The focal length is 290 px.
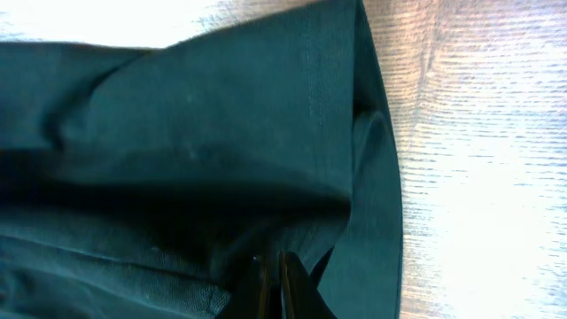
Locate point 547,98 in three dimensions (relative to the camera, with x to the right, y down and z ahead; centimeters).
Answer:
(12.0, -2.7, 12.8)

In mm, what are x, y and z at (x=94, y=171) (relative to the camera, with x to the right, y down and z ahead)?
(-127, 9, 195)

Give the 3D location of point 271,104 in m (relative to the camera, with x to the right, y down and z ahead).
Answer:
(-0.004, -0.026, 0.140)

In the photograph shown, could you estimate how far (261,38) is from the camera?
4.94 inches

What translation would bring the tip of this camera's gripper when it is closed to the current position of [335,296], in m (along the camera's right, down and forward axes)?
(0.039, 0.063, 0.108)

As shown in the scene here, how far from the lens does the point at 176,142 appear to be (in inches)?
6.60

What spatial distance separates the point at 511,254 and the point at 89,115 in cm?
26.6

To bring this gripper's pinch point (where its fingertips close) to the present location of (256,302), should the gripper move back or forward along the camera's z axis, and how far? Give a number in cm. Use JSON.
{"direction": "back", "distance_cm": 3.4}

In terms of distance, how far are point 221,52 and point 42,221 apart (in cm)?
19.3

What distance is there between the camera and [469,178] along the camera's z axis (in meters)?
0.152

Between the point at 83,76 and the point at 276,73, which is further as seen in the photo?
the point at 83,76

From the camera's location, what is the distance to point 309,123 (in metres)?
0.140

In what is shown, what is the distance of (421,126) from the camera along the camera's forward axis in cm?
14.5

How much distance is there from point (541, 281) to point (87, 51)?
298 millimetres

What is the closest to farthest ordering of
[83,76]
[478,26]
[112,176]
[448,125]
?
[478,26], [448,125], [83,76], [112,176]

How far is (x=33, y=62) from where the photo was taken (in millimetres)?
166

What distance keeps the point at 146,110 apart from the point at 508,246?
0.728 feet

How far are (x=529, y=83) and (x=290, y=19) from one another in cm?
11.0

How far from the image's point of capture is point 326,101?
133 mm

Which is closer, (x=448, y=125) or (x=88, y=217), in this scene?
(x=448, y=125)

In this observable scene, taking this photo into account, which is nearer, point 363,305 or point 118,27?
point 118,27

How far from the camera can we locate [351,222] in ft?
0.566

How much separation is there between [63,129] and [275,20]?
0.158 metres

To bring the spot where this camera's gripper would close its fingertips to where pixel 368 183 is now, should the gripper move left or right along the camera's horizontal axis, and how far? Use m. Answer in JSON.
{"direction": "right", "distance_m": 0.049}

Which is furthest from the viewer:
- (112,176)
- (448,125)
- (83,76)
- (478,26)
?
(112,176)

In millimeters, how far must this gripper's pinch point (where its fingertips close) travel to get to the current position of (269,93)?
78

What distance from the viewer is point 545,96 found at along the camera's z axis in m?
0.128
